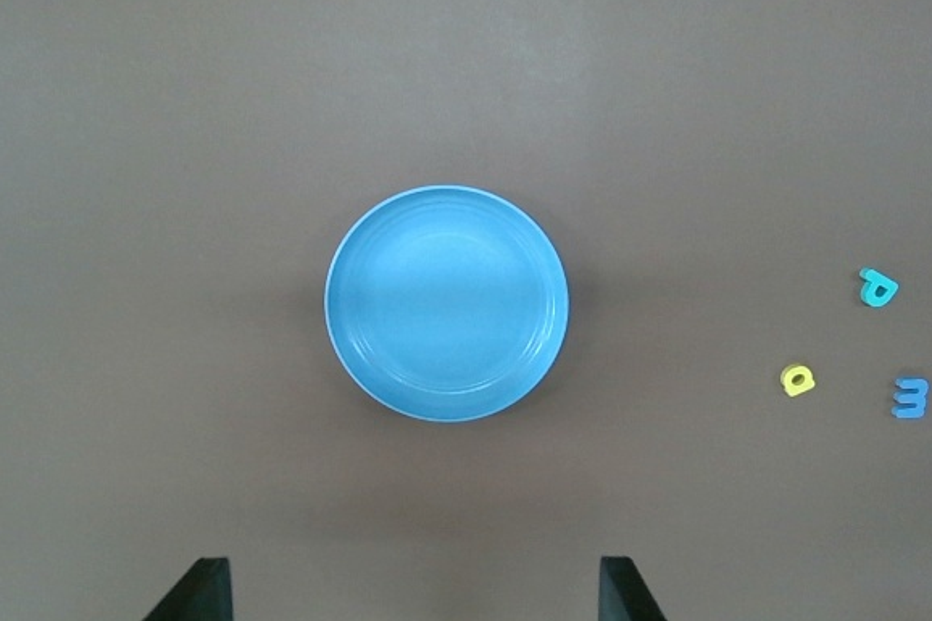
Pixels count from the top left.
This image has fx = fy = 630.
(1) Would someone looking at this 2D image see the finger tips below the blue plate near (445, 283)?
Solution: yes
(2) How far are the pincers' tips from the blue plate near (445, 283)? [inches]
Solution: roughly 14.6 inches
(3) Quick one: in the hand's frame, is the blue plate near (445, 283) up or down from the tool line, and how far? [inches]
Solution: up 2.9 inches
